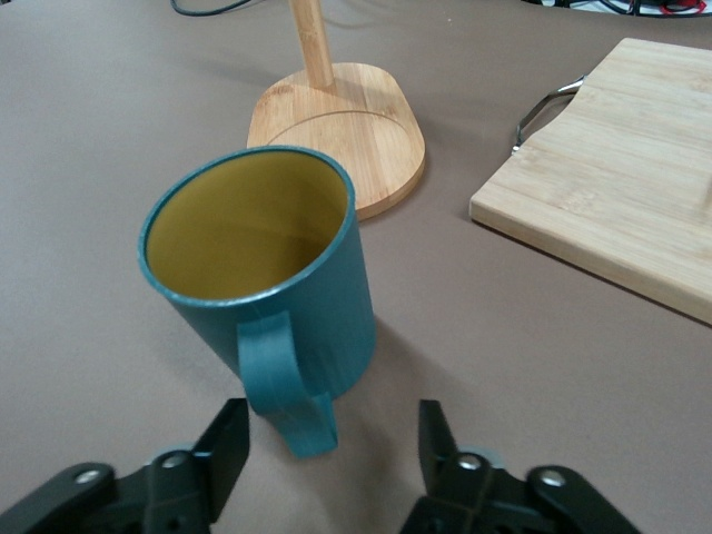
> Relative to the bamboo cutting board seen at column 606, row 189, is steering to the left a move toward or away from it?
away from
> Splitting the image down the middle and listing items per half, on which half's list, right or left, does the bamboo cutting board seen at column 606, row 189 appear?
right
